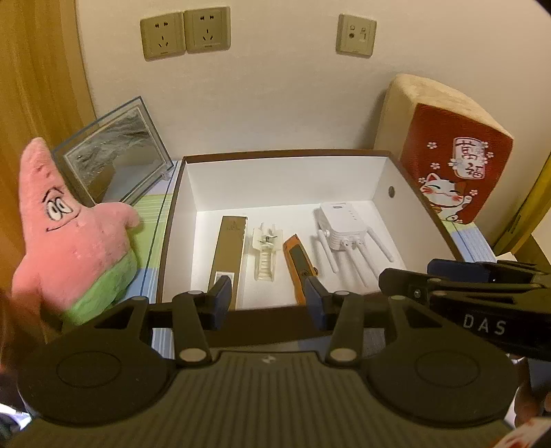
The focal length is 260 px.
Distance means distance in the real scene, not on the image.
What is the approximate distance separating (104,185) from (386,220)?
19.98 inches

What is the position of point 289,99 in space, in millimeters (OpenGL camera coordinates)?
(44, 253, -501)

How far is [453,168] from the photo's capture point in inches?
14.32

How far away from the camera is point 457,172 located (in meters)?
0.365

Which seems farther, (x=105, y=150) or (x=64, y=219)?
(x=105, y=150)

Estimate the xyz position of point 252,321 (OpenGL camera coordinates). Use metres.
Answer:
(-0.015, -0.094, -0.222)

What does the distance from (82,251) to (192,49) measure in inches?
15.55

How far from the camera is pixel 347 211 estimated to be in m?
0.400

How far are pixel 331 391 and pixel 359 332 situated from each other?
0.088 ft

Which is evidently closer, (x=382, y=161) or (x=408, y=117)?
(x=408, y=117)

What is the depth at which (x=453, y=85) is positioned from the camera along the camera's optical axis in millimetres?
478

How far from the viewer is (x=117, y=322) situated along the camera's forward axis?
7.5cm

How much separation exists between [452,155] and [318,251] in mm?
289

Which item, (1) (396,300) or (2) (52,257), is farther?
(2) (52,257)

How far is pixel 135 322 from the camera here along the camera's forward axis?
0.072 m

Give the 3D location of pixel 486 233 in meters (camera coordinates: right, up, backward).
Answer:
(1.193, -0.078, -1.025)

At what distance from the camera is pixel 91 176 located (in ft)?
1.180

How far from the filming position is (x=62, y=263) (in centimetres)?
21.4

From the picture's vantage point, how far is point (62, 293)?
0.698ft

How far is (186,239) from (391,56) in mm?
556

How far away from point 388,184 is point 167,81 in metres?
0.462

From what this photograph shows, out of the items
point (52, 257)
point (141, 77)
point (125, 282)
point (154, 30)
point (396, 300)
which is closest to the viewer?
point (396, 300)

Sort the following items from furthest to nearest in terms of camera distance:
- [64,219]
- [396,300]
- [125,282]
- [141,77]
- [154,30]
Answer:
[141,77] → [154,30] → [125,282] → [64,219] → [396,300]
